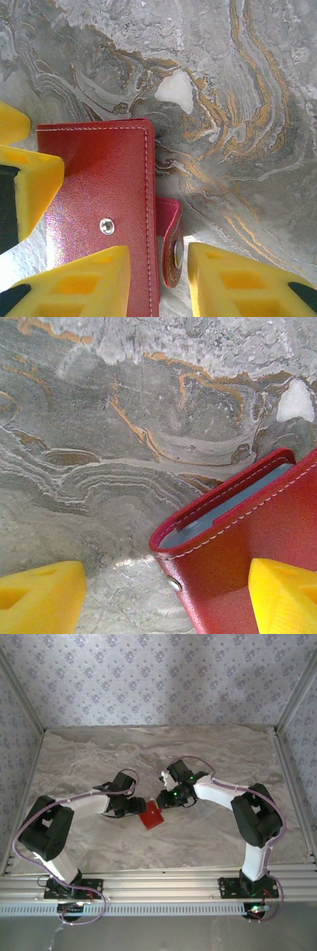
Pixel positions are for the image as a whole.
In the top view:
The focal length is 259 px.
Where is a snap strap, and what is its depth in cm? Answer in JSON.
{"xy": [172, 231], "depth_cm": 12.2}
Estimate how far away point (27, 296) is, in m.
0.060
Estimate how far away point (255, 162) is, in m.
0.113
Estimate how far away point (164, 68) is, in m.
0.127
